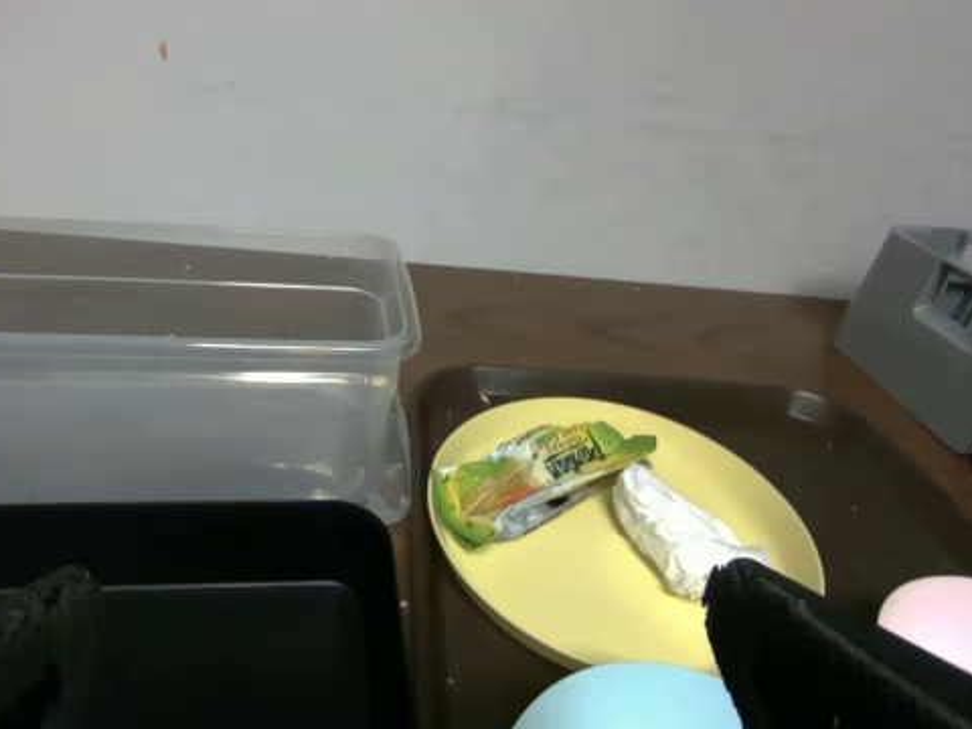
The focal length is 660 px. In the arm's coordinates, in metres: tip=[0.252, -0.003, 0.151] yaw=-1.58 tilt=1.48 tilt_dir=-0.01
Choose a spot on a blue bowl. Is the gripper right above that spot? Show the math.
Blue bowl: at (624, 695)
Where the gripper would land: below the image
Error right in the image ~ 0.087 m
Error up in the image ~ 0.065 m
Image right, in the arm's axes = (cos(yaw), sin(yaw)) = (cos(-1.58), sin(-1.58)) = (-0.009, -1.000)
Image up, in the arm's axes = (-sin(yaw), cos(yaw)) = (1.000, -0.009)
Move = error right * image right + error up * image up = 0.087 * (-0.009, -1.000) + 0.065 * (1.000, -0.009) = (0.064, -0.088) m
Goal = tip + move = (0.252, -0.003) + (0.064, -0.088) = (0.316, -0.091) m
Distance to move = sqrt(0.064**2 + (-0.088)**2) = 0.109 m
Lined up (within 0.02 m)? 0.109 >= 0.02, so no
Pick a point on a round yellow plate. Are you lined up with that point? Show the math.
Round yellow plate: at (565, 586)
Where the gripper would land: below the image
Error right in the image ~ 0.092 m
Error up in the image ~ 0.141 m
Image right, in the arm's axes = (cos(yaw), sin(yaw)) = (cos(-1.58), sin(-1.58)) = (-0.009, -1.000)
Image up, in the arm's axes = (-sin(yaw), cos(yaw)) = (1.000, -0.009)
Move = error right * image right + error up * image up = 0.092 * (-0.009, -1.000) + 0.141 * (1.000, -0.009) = (0.140, -0.093) m
Goal = tip + move = (0.252, -0.003) + (0.140, -0.093) = (0.392, -0.096) m
Distance to move = sqrt(0.140**2 + (-0.093)**2) = 0.168 m
Lined up (within 0.02 m)? 0.168 >= 0.02, so no
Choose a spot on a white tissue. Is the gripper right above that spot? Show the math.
White tissue: at (683, 537)
Where the gripper would land: below the image
Error right in the image ~ 0.143 m
Error up in the image ~ 0.152 m
Image right, in the arm's axes = (cos(yaw), sin(yaw)) = (cos(-1.58), sin(-1.58)) = (-0.009, -1.000)
Image up, in the arm's axes = (-sin(yaw), cos(yaw)) = (1.000, -0.009)
Move = error right * image right + error up * image up = 0.143 * (-0.009, -1.000) + 0.152 * (1.000, -0.009) = (0.151, -0.144) m
Goal = tip + move = (0.252, -0.003) + (0.151, -0.144) = (0.403, -0.147) m
Distance to move = sqrt(0.151**2 + (-0.144)**2) = 0.209 m
Lined up (within 0.02 m)? 0.209 >= 0.02, so no
